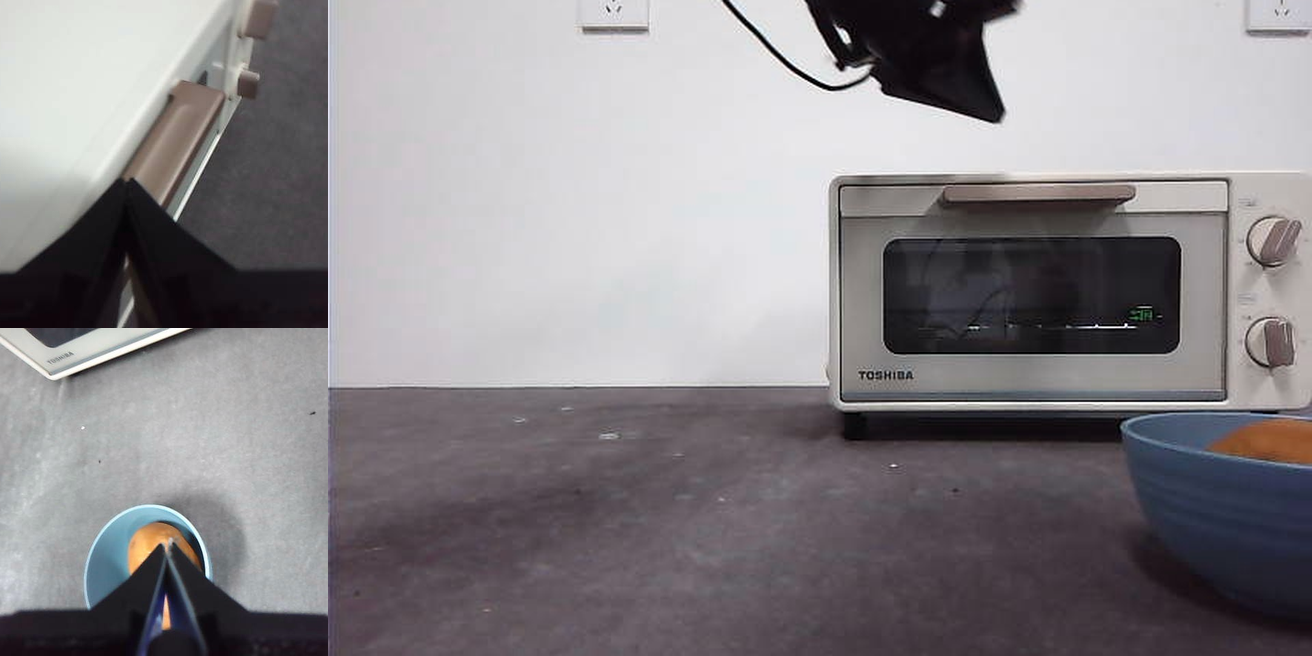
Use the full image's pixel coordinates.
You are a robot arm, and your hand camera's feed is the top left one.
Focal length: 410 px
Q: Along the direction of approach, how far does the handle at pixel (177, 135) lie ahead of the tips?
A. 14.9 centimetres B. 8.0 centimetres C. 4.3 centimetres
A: B
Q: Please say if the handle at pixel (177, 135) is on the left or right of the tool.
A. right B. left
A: A
